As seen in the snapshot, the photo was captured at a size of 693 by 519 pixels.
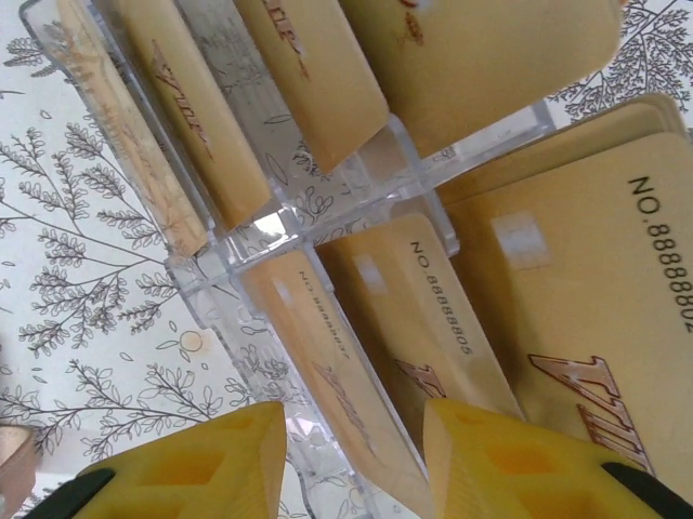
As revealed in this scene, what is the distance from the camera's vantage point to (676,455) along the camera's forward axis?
69 mm

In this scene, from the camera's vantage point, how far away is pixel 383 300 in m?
0.10

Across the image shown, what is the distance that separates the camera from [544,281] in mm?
74

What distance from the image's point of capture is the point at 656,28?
158mm

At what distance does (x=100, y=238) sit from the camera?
16.5cm

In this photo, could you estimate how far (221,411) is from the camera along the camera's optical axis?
0.577ft

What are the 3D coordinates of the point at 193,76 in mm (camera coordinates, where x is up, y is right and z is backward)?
(42, -36, -95)

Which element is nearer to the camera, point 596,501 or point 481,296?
point 596,501

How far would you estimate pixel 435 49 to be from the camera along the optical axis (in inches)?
2.63

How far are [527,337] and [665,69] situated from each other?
0.14 meters

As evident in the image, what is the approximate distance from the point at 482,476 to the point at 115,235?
0.16m

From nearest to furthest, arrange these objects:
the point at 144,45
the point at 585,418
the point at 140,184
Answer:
the point at 585,418 → the point at 144,45 → the point at 140,184

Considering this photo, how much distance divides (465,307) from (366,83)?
43 mm

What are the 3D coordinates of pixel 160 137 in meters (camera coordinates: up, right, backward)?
(0.034, -0.054, -0.119)

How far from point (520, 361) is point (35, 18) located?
0.20m

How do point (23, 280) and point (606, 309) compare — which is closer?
point (606, 309)

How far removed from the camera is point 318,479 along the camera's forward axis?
181 millimetres
